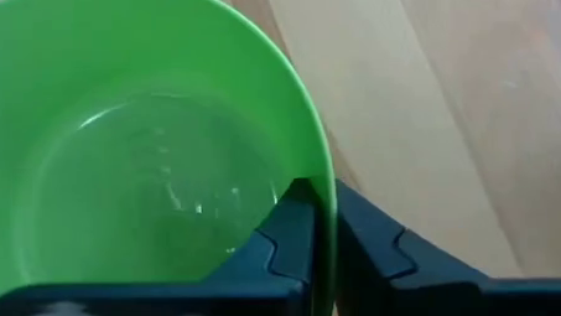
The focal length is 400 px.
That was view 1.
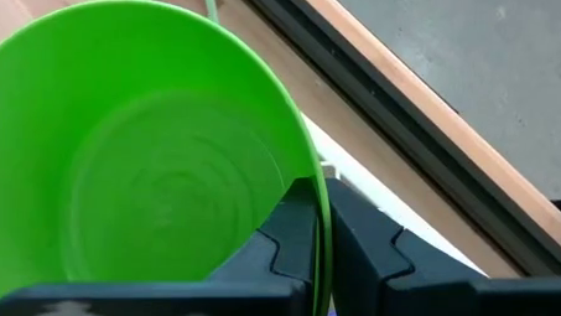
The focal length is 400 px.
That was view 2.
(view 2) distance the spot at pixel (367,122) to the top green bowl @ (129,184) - 13 cm.
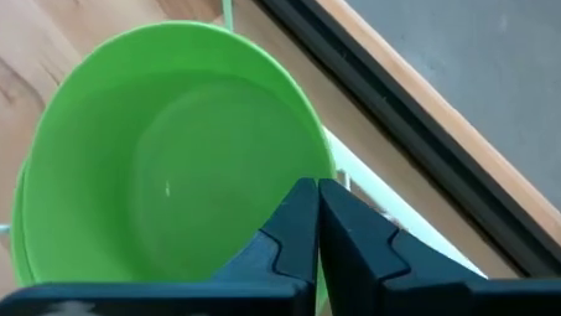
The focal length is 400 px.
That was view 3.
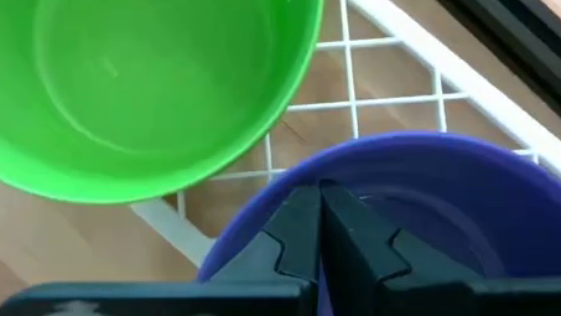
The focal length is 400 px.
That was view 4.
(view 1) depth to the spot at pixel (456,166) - 13 cm.
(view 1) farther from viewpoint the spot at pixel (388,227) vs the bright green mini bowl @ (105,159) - The bright green mini bowl @ (105,159).
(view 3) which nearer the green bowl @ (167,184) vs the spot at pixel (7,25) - The green bowl @ (167,184).
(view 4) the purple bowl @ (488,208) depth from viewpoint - 13 cm.
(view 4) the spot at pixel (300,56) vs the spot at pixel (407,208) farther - The spot at pixel (407,208).
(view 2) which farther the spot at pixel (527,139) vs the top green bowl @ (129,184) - The spot at pixel (527,139).
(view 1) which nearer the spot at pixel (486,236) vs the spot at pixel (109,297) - The spot at pixel (109,297).
